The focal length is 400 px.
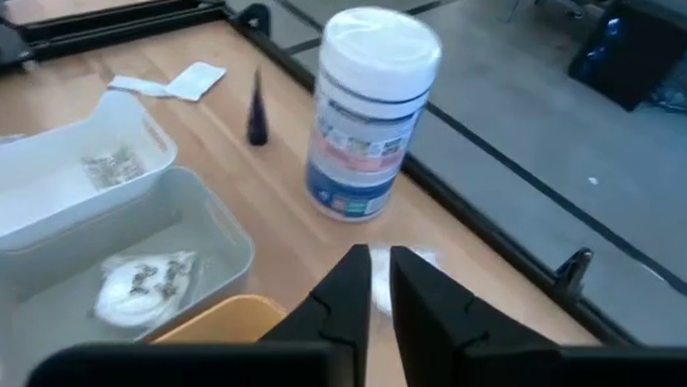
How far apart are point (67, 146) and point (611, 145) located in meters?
2.452

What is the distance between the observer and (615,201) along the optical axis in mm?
1847

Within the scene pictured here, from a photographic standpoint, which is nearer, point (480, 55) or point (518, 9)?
point (480, 55)

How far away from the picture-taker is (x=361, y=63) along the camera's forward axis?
1.039 feet

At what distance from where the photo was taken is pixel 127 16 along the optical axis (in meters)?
0.656

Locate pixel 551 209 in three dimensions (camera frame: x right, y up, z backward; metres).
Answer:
(0.926, -0.074, -1.741)

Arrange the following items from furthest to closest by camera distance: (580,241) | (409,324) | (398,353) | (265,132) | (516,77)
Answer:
(516,77), (580,241), (265,132), (398,353), (409,324)

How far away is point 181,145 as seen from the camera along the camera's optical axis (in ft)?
1.671

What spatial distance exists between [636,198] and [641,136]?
0.567 m

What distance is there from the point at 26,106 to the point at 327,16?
2.325m

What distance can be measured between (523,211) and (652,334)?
62.9cm

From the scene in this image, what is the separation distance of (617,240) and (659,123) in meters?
1.144

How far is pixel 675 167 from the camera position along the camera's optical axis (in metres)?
2.084

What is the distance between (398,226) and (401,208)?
30 mm

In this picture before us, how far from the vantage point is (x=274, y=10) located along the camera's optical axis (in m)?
2.519

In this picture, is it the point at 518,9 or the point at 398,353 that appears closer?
the point at 398,353

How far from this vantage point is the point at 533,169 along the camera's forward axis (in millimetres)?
1897

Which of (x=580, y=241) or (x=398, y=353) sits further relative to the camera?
(x=580, y=241)

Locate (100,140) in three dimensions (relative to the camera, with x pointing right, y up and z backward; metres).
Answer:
(-0.284, 0.062, -0.459)

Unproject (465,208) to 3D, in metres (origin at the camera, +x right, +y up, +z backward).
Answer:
(0.153, -0.019, -0.494)

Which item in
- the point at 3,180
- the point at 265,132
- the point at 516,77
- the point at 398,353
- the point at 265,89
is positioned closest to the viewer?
the point at 398,353

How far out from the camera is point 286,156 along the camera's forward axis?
52.6cm

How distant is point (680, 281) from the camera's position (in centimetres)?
158.9
